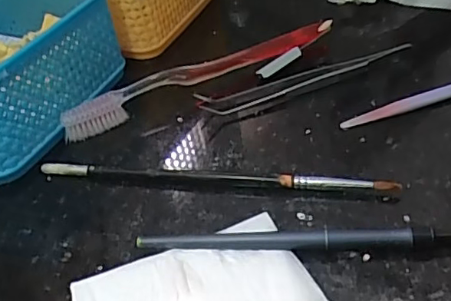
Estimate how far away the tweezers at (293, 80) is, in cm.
33.6
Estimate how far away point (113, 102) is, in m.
0.334
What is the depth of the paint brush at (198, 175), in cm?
27.5
